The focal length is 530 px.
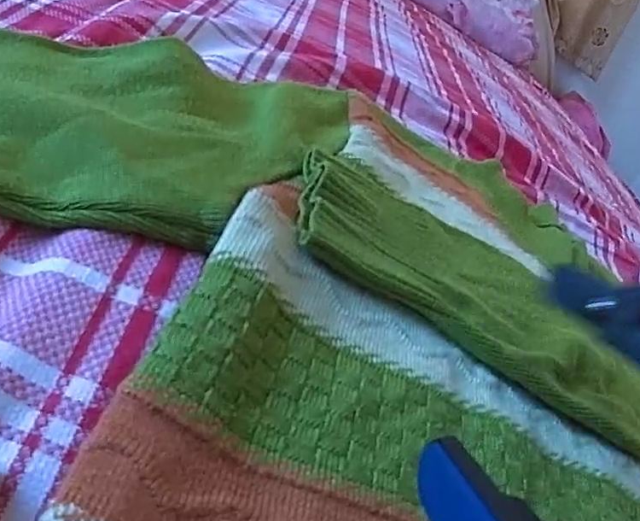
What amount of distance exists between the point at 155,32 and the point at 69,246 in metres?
0.196

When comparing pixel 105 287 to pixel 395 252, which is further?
pixel 395 252

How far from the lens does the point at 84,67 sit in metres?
0.216

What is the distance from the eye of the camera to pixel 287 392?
0.132 meters

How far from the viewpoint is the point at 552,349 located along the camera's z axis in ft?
0.676

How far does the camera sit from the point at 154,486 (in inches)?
3.67

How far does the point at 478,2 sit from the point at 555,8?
0.633 metres

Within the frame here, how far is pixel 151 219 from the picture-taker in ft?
0.518

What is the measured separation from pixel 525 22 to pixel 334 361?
4.652 feet

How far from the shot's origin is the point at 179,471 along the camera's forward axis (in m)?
0.099

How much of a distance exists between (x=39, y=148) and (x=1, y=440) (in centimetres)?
11.1

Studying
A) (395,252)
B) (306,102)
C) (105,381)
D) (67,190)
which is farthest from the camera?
(306,102)

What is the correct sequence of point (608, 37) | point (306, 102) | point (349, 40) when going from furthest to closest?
1. point (608, 37)
2. point (349, 40)
3. point (306, 102)

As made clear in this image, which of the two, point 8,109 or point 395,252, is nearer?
point 8,109

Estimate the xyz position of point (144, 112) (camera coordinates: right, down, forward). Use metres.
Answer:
(-0.072, -0.064, 0.208)

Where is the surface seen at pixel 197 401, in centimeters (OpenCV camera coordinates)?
(-2.6, 3.1, 11.0)

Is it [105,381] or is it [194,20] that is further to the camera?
[194,20]

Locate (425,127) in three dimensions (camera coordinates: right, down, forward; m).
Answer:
(0.084, -0.101, 0.391)

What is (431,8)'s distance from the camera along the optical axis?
3.942 ft

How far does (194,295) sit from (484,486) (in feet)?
0.277

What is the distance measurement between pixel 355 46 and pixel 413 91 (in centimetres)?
12.1

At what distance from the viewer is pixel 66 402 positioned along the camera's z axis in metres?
0.106

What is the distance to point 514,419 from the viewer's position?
172 mm
